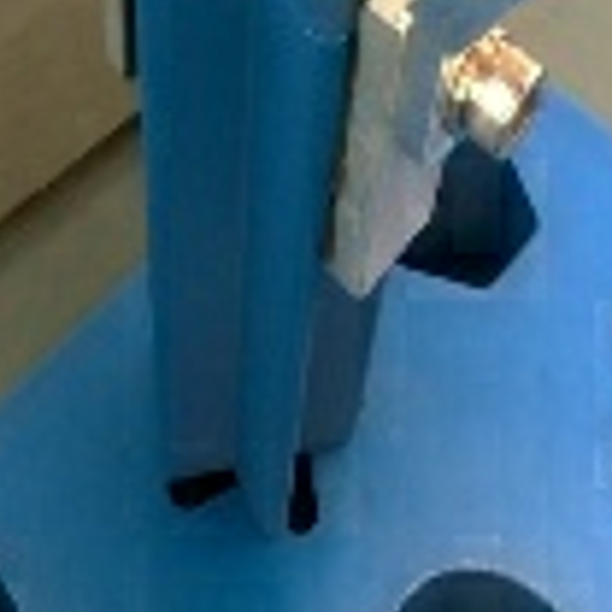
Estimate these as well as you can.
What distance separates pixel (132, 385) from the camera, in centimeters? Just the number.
20.8
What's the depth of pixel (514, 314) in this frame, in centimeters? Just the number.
22.5
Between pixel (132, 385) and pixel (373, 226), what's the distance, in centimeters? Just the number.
9.6
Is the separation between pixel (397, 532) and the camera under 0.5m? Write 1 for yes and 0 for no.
1
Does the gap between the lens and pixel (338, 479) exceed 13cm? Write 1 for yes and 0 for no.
1
